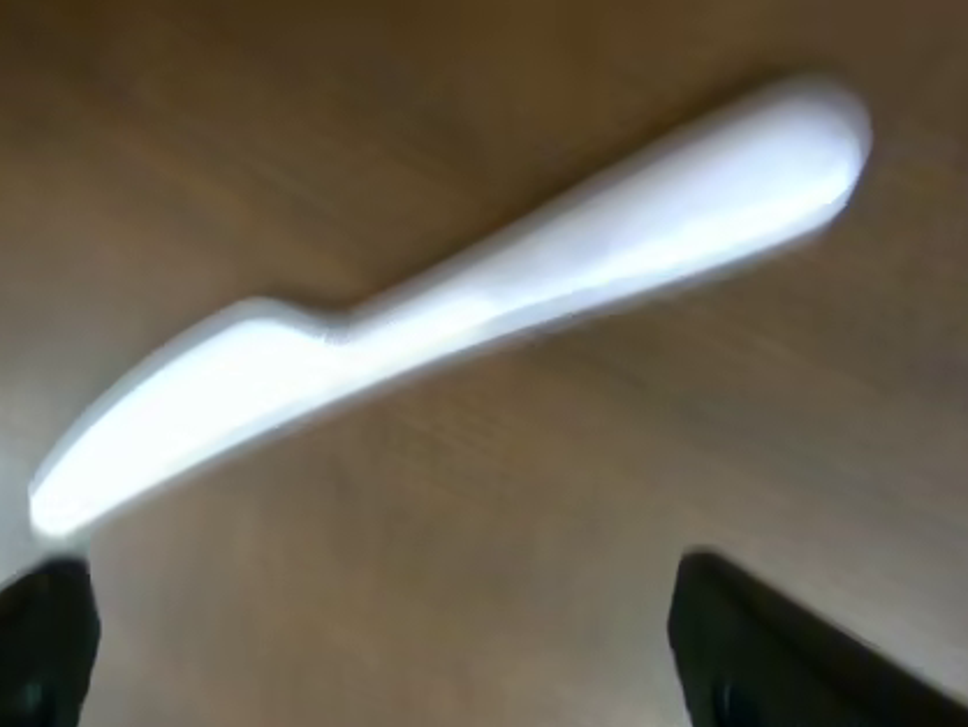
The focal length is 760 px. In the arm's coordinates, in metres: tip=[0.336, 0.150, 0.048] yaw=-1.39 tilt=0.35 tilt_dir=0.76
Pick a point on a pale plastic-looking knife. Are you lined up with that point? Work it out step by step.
Pale plastic-looking knife: pixel (739, 184)
Going straight down, the gripper lands at: (442, 449)
Offset right in the picture: about 0.050 m
Offset up in the picture: about 0.054 m
Picture right, in the arm's axes = (cos(yaw), sin(yaw)) = (cos(-1.39), sin(-1.39)) = (0.180, -0.984)
Picture up, in the arm's axes = (-sin(yaw), cos(yaw)) = (0.984, 0.180)
Move = offset right * picture right + offset up * picture up = 0.050 * (0.180, -0.984) + 0.054 * (0.984, 0.180) = (0.062, -0.039) m
New position = tip + move = (0.336, 0.150) + (0.062, -0.039) = (0.398, 0.111) m
Distance to move = sqrt(0.062^2 + (-0.039)^2) = 0.073 m
Lined up (within 0.02 m)? 0.073 >= 0.02, so no
